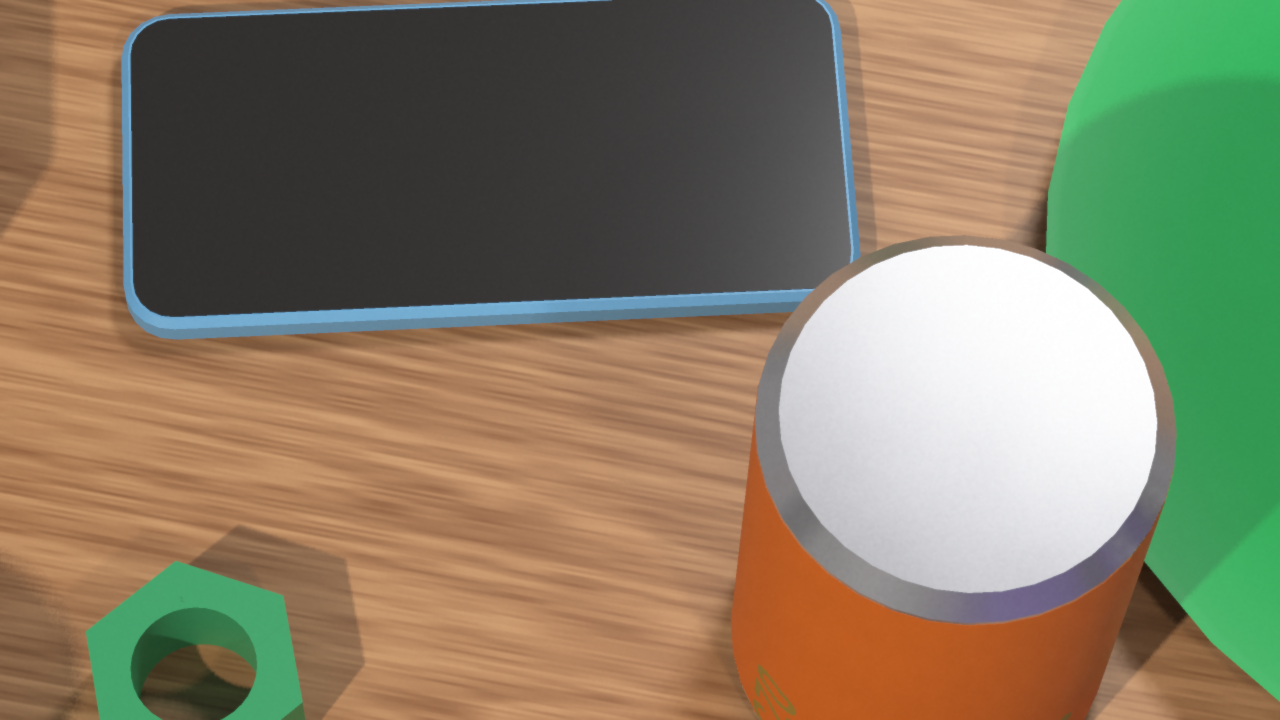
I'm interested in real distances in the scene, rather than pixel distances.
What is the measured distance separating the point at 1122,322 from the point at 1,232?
25.0 centimetres

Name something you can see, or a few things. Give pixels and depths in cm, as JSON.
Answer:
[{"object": "phone", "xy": [482, 164], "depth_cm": 86.8}]

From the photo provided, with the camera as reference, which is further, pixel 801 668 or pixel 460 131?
pixel 460 131

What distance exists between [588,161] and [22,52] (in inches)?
4.82

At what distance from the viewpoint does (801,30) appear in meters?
0.882

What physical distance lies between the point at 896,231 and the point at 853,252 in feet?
0.050

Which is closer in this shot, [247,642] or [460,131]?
[247,642]

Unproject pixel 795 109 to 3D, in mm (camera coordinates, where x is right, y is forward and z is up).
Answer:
(32, 875, 52)

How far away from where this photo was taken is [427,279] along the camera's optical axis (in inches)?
33.74

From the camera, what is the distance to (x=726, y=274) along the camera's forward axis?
2.817ft

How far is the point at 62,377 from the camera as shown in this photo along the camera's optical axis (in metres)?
0.855

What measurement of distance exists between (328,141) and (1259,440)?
0.199m

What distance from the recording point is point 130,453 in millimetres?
849

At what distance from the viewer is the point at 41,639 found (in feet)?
2.730

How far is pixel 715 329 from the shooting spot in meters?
0.863

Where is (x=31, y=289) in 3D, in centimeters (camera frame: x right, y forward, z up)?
(-12.4, 86.3, 1.4)

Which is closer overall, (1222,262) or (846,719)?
(846,719)

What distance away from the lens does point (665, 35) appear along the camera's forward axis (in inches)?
34.69
